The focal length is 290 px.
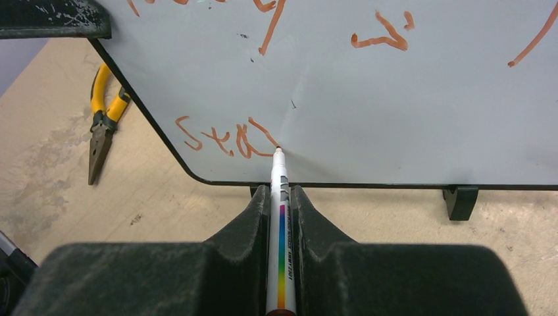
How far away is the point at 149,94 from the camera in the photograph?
0.182m

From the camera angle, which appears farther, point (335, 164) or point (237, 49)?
point (335, 164)

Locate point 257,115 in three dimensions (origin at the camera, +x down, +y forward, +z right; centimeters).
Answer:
(-3.0, 18.6, -1.7)

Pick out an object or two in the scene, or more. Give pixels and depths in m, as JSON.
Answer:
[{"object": "marker", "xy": [281, 230], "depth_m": 0.115}]

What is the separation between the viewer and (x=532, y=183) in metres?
0.205

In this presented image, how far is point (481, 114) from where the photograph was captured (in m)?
0.162

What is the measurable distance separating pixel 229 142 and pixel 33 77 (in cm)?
40.6

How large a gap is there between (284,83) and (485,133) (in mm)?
126

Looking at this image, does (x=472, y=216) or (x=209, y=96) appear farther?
(x=472, y=216)

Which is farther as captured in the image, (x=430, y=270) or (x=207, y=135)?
(x=207, y=135)

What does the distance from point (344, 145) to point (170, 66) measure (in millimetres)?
120

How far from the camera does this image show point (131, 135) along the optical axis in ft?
1.072

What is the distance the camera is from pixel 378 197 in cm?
23.7

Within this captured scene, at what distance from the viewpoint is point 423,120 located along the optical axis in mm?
171

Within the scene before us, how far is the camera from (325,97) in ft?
0.551

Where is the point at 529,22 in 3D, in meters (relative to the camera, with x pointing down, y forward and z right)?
(-0.060, 0.122, 0.106)

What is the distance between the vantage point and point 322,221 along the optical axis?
109 millimetres

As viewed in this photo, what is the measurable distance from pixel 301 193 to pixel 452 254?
0.353ft
